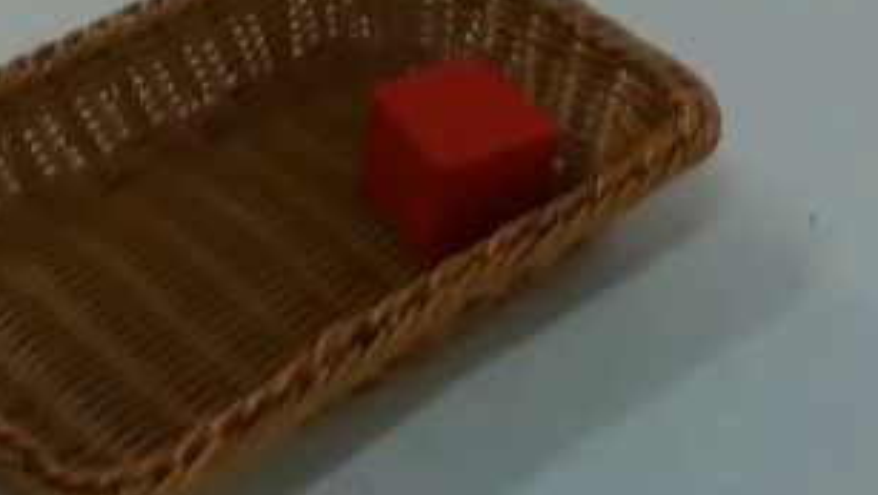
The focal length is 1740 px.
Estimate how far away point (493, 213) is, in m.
0.605
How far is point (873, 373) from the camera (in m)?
0.601
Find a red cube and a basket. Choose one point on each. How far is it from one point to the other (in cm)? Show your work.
Red cube: pixel (461, 150), depth ≈ 58.3 cm
Basket: pixel (107, 256), depth ≈ 62.3 cm
Gap in the image plane ≈ 12.8 cm
Depth gap = 62.3 - 58.3 = 4.0 cm
Total distance = √(gap in the image plane² + depth gap²) = √(12.8² + 4.0²) = 13.4 cm
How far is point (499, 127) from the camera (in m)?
0.592
